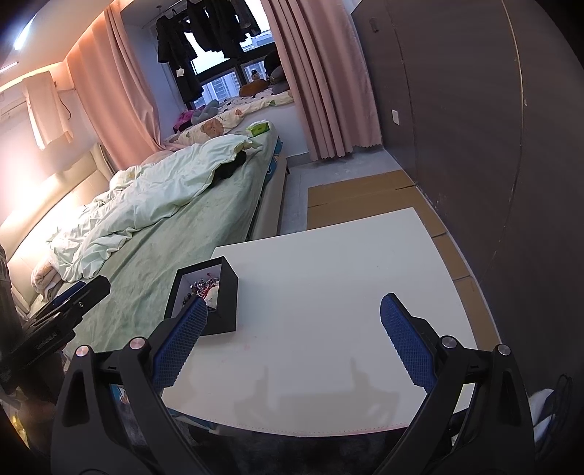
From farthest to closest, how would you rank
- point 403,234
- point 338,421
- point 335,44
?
point 335,44, point 403,234, point 338,421

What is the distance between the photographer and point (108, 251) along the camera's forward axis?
736mm

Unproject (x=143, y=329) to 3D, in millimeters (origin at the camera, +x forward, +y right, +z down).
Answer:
(374, -322, 205)

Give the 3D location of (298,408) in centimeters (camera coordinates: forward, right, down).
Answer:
(20.8, 0.7, 20.7)

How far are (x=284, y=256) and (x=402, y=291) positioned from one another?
22.6cm

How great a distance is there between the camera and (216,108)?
6.643ft

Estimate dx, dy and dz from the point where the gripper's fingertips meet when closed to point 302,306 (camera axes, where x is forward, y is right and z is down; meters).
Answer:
(0.198, 0.014, 0.073)

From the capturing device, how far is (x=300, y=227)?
1252 mm

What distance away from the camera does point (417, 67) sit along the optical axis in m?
0.66

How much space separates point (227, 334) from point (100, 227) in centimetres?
96.6

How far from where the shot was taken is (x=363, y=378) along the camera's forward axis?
0.709 ft

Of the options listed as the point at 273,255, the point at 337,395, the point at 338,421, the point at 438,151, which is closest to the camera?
the point at 338,421

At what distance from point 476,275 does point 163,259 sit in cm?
108.8

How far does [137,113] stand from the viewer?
4.692 ft

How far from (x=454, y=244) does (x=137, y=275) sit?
119.8 centimetres

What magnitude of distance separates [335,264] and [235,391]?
0.833 ft

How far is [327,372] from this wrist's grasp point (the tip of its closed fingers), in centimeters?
17.7

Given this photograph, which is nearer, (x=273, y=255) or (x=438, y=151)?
(x=273, y=255)

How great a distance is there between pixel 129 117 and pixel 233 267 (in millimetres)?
2221

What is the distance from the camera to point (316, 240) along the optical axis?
43.1 centimetres

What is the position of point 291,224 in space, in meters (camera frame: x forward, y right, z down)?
(1.291, -0.009, -0.054)

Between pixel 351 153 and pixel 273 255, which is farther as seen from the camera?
pixel 351 153

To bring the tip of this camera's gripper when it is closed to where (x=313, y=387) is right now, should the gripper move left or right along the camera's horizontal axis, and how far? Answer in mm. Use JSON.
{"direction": "right", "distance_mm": 24}

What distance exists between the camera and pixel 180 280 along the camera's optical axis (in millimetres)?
379

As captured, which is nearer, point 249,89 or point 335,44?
point 335,44

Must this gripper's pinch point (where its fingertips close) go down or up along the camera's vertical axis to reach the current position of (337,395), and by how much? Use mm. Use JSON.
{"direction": "down", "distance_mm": 151}

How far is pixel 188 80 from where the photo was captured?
1721mm
